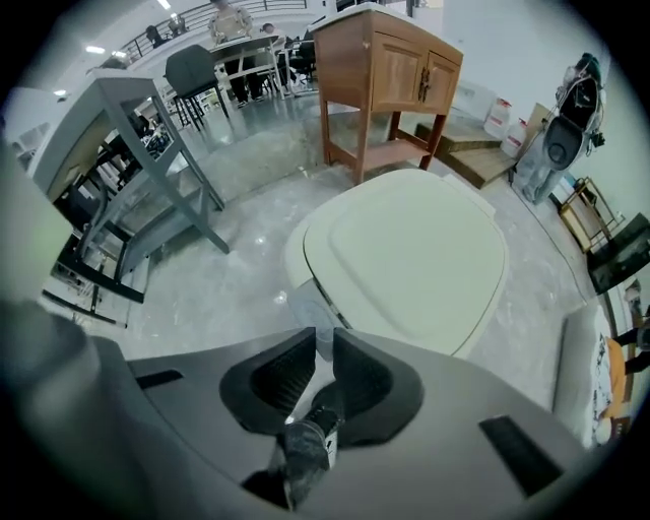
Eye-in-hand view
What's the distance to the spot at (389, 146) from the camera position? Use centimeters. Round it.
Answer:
78 cm.
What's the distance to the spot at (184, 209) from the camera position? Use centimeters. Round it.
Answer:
41 cm.
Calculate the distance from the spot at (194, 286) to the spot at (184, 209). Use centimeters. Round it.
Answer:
36 cm.
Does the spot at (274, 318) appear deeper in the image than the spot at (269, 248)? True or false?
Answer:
False.
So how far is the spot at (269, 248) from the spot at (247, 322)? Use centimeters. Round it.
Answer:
31 cm.
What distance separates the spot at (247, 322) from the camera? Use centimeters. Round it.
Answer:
50 cm.
